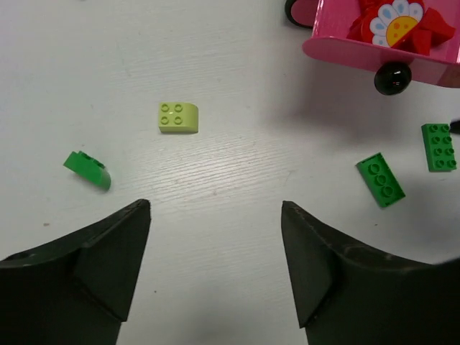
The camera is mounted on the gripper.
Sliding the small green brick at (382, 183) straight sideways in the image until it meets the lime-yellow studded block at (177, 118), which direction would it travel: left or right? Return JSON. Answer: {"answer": "left"}
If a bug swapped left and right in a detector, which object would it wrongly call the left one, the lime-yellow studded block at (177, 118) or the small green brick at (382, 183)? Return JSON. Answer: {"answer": "the small green brick"}
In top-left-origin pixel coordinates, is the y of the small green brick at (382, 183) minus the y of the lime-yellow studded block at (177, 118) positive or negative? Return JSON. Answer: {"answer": "positive"}
